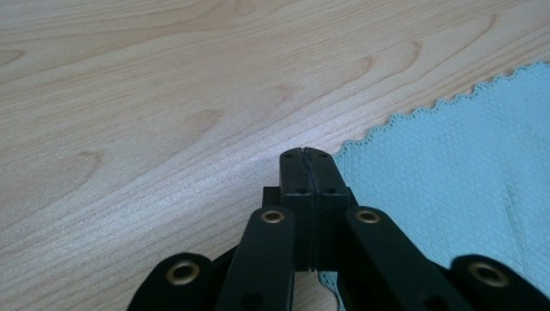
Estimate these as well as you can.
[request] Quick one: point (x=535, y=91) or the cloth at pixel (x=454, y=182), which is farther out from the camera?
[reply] point (x=535, y=91)
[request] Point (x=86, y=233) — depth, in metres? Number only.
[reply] 0.098
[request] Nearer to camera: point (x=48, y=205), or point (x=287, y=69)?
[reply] point (x=48, y=205)
